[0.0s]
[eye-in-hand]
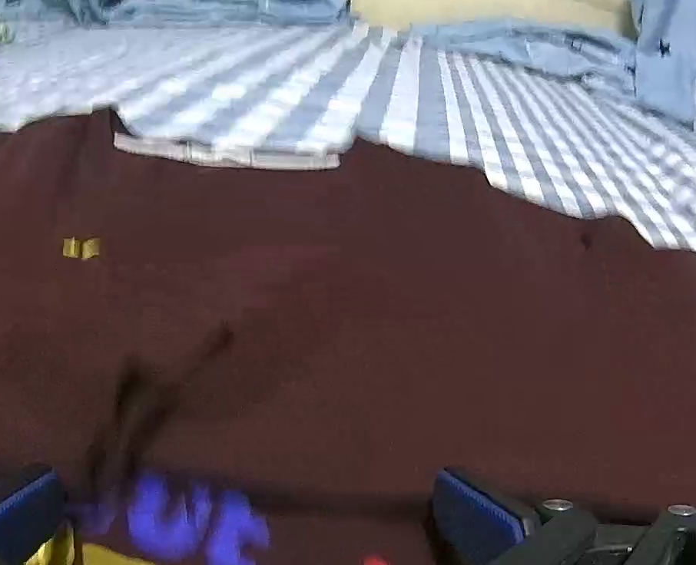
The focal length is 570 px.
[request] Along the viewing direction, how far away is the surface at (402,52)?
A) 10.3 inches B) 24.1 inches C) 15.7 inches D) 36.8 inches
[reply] D) 36.8 inches
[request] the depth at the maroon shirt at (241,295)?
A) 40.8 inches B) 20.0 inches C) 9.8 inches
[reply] C) 9.8 inches
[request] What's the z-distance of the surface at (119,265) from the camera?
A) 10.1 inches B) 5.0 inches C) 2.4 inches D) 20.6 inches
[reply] A) 10.1 inches
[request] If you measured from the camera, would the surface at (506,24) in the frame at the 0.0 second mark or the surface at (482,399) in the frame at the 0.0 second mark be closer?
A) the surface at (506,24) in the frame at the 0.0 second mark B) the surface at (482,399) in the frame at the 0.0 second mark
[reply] B) the surface at (482,399) in the frame at the 0.0 second mark
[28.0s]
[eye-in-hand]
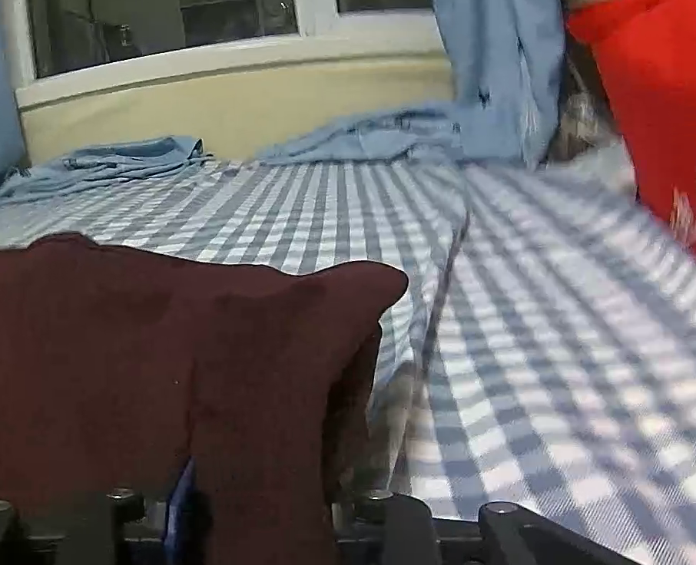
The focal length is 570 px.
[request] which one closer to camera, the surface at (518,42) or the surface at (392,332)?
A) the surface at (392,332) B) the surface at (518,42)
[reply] A) the surface at (392,332)
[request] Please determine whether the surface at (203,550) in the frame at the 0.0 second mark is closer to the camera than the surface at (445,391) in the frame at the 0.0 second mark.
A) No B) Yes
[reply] B) Yes
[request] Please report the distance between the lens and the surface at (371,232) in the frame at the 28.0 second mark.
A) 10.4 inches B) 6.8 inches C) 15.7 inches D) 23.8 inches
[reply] D) 23.8 inches
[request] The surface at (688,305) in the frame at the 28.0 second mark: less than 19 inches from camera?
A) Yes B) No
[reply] A) Yes
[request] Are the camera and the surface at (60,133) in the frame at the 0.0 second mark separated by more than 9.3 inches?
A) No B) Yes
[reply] B) Yes
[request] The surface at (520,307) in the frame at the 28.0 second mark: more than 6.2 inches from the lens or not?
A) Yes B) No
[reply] A) Yes
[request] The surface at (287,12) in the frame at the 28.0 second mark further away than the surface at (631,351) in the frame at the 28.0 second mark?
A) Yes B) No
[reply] A) Yes
